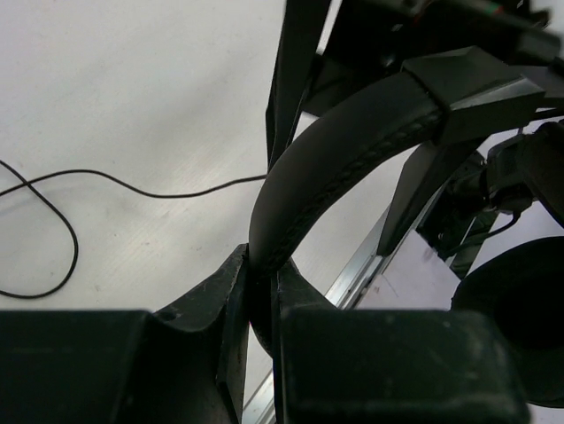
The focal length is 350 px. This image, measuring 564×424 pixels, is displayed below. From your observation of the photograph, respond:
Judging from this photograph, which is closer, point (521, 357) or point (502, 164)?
point (521, 357)

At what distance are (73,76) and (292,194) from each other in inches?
16.16

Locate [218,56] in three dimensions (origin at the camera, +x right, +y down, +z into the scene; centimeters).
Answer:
(-8.6, -21.1, 47.0)

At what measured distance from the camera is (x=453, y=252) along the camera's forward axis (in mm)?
535

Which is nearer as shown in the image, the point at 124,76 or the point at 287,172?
the point at 287,172

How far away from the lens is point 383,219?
0.504m

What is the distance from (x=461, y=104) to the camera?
84 millimetres

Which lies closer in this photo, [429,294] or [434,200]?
[429,294]

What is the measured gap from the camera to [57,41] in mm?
397

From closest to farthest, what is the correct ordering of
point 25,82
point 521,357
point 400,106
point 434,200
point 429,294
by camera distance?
point 400,106, point 521,357, point 25,82, point 429,294, point 434,200

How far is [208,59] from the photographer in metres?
0.463

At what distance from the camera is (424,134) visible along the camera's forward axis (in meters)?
0.087

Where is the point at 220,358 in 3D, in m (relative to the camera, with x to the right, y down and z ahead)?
(-0.011, 0.026, 0.061)

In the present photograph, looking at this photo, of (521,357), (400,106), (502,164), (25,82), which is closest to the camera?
(400,106)

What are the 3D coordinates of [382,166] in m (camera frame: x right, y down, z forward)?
(0.150, -0.069, 0.526)

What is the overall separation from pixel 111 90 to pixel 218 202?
0.598 feet

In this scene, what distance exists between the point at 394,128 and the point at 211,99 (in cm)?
40.4

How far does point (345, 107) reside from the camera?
98 millimetres

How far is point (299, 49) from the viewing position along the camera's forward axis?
169mm

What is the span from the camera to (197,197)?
415 mm

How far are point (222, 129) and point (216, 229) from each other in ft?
0.431

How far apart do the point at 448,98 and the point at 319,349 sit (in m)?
0.077
